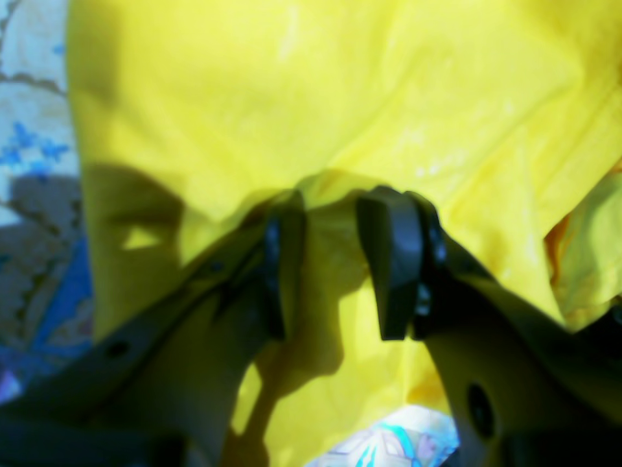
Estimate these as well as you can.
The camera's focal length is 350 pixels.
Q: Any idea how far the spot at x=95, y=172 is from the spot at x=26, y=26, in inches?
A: Looks like 1.3 in.
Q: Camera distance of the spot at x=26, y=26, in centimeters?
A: Close to 8.6 cm.
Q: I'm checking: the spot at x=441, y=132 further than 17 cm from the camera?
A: no
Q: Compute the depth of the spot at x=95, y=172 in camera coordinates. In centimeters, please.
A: Close to 9.5 cm.
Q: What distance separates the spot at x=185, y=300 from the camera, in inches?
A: Looks like 2.9 in.
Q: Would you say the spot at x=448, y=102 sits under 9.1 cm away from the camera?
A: no
